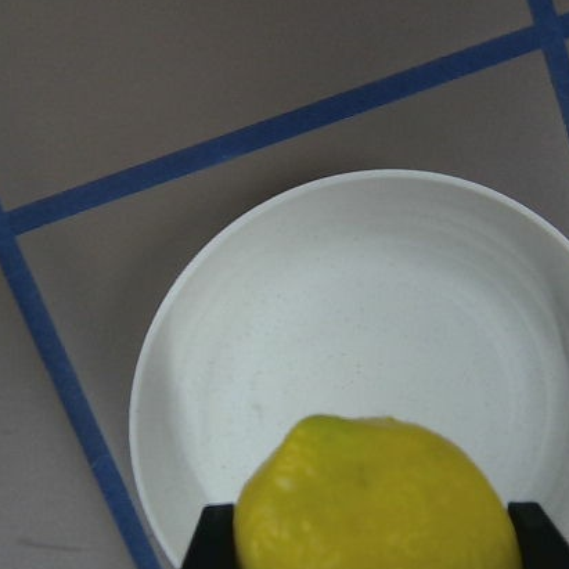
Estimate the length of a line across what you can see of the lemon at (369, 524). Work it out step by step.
Real size ~ 6.0 cm
Edge pixels: (234, 524), (511, 524)
Size in pixels = 511 - 234 = 277 px
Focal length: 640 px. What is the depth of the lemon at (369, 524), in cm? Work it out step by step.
Distance = focal length * real size / size in pixels = 640 * 6.0 / 277 = 13.9 cm
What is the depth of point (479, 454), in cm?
27.5
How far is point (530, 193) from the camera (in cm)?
26.4
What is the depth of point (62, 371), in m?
0.26
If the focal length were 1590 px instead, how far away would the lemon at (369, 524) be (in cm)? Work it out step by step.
Distance = focal length * real size / size in pixels = 1590 * 6.0 / 277 = 34.4 cm
